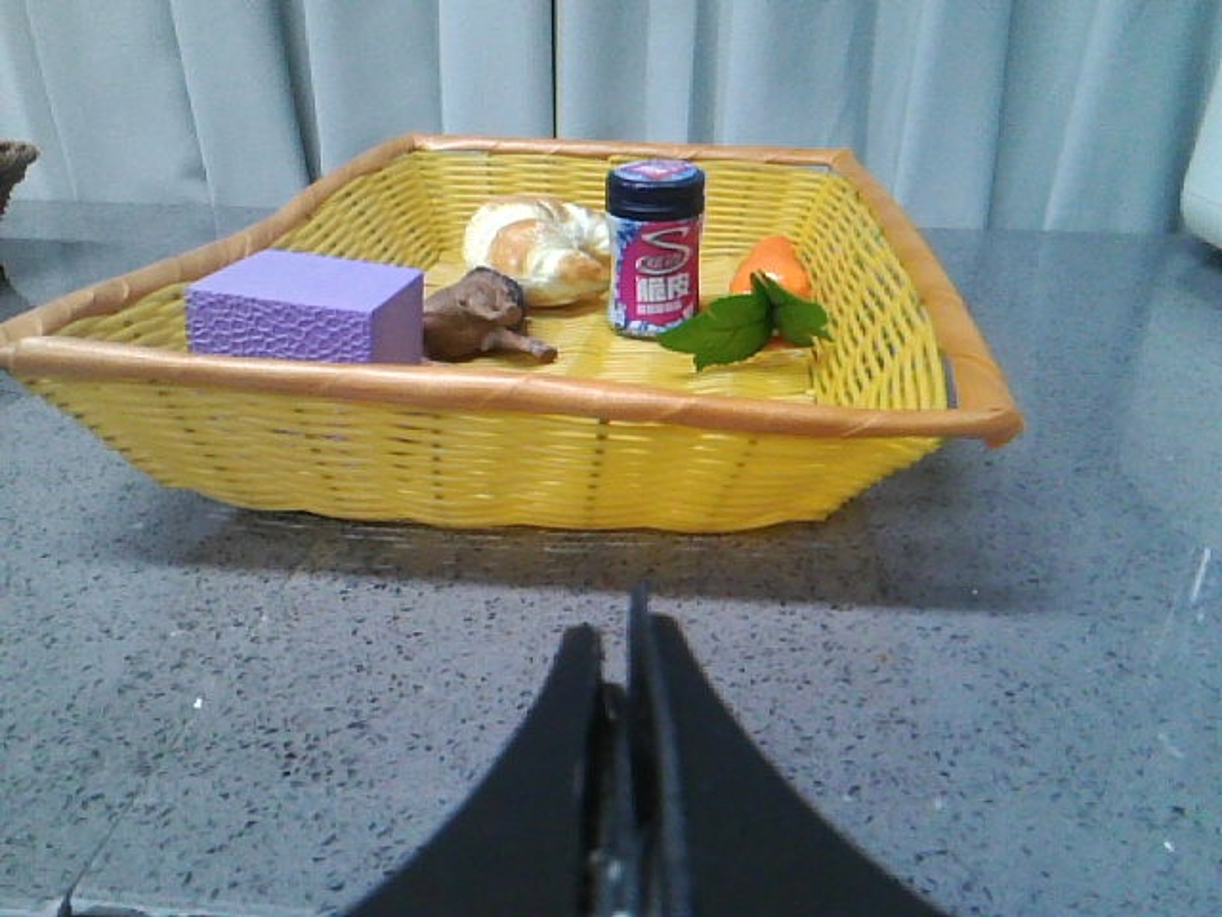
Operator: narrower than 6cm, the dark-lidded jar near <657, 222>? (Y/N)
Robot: Y
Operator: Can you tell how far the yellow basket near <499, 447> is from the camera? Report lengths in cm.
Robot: 26.1cm
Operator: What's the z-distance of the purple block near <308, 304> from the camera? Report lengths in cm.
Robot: 29.7cm
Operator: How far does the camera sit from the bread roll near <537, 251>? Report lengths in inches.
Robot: 18.9in
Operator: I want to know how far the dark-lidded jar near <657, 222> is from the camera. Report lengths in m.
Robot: 0.441m
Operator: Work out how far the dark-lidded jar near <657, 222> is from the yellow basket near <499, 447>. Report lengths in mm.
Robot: 214mm
